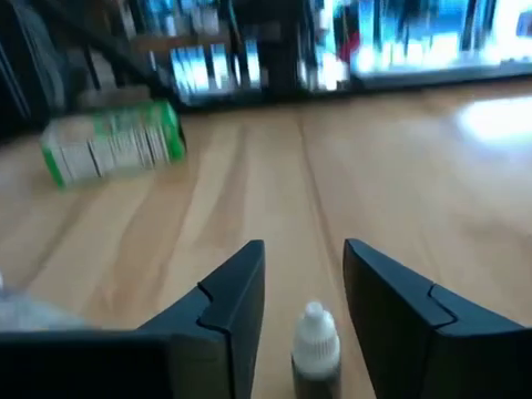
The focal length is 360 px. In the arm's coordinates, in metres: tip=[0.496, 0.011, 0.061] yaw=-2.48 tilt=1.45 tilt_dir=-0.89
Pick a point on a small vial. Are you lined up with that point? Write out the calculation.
Small vial: pixel (314, 344)
Spot straight below the gripper: (320, 328)
Error right in the picture ≈ -0.003 m
Error up in the picture ≈ -0.003 m
Picture right, in the arm's axes = (cos(yaw), sin(yaw)) = (cos(-2.48), sin(-2.48)) = (-0.789, -0.614)
Picture up, in the arm's axes = (-sin(yaw), cos(yaw)) = (0.614, -0.789)
Move = error right × picture right + error up × picture up = -0.003 × (-0.789, -0.614) + (-0.003) × (0.614, -0.789) = (0.001, 0.004) m
New position = tip + move = (0.496, 0.011) + (0.001, 0.004) = (0.497, 0.015) m
Distance to move = √(0.001² + 0.004²) = 0.004 m
Lined up (within 0.02 m)? 0.004 < 0.02, so yes
